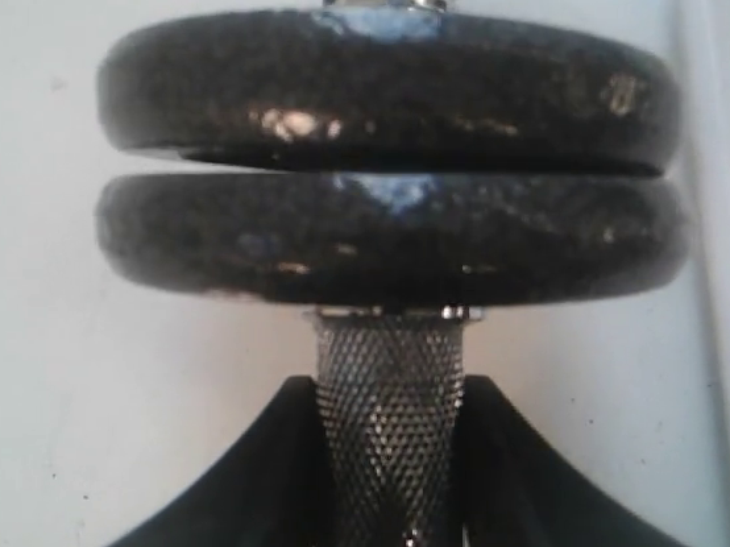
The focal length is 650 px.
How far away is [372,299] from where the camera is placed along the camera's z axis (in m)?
0.067

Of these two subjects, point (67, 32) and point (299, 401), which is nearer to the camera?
point (299, 401)

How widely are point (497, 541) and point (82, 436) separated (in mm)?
122

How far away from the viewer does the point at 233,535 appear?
0.231 feet

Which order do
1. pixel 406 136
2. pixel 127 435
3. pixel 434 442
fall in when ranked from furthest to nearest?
1. pixel 127 435
2. pixel 434 442
3. pixel 406 136

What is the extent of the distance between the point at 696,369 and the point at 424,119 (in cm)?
14.2

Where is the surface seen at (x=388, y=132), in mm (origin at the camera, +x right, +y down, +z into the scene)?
(2, -14, 63)

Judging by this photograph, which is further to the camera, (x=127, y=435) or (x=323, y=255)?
(x=127, y=435)

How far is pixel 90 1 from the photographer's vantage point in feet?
0.596

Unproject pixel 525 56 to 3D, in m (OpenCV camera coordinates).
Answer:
(0.016, -0.022, 0.065)

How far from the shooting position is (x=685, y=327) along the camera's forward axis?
173 millimetres

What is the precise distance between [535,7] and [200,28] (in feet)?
0.453

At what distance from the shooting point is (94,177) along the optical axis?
17.6 centimetres

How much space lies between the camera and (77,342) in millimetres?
172

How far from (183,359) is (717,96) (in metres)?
0.162

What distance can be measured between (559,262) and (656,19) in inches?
5.73

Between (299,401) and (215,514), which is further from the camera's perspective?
(299,401)

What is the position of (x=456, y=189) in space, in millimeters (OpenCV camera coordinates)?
(9, -8, 65)

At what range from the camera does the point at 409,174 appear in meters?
0.065

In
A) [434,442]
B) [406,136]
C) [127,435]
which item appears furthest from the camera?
[127,435]

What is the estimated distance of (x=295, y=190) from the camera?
6.6cm

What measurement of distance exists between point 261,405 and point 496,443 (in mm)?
91

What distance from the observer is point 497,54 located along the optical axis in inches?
2.53
